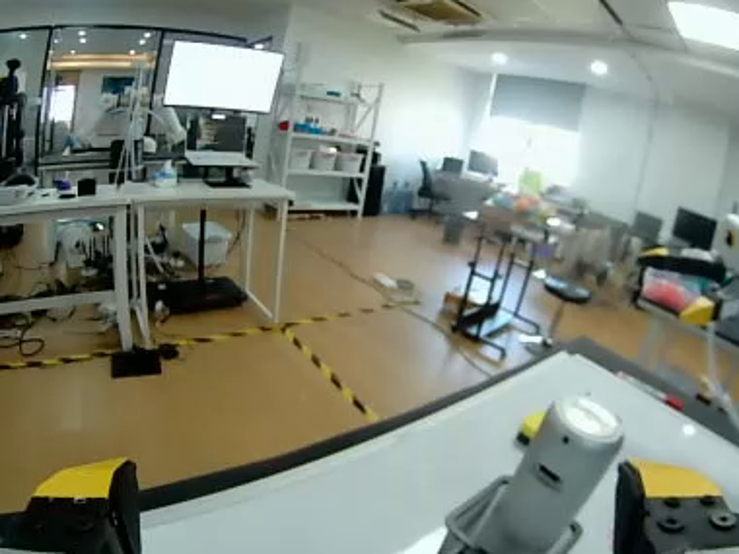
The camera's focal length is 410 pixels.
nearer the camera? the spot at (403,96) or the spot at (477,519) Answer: I'd say the spot at (477,519).
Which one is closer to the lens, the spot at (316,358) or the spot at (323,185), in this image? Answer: It looks like the spot at (316,358) is nearer.
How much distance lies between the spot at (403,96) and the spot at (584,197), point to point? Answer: Straight line: 2.71 metres.
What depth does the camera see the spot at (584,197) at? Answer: Close to 4.44 metres.
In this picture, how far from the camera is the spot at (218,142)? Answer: 2.09 metres.
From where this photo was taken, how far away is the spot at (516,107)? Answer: The depth is 5.07 metres.
